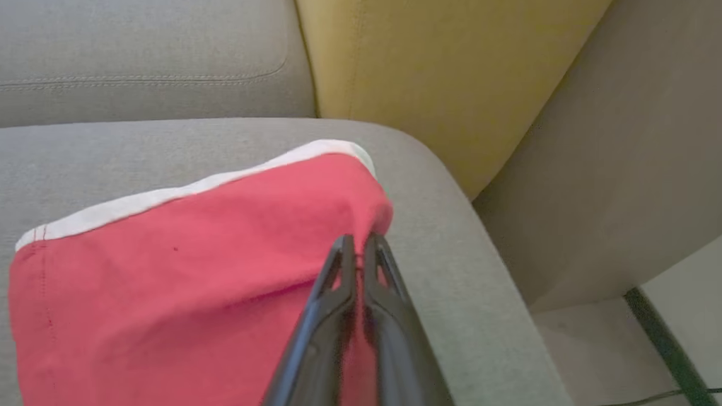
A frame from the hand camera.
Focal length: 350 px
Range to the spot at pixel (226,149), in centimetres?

30.0cm from the camera.

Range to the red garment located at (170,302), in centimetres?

16.1cm from the camera.

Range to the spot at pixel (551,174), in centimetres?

50.2cm from the camera.

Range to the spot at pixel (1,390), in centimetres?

14.8cm from the camera.

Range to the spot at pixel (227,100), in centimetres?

41.7cm from the camera.

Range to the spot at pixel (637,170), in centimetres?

39.8cm from the camera.

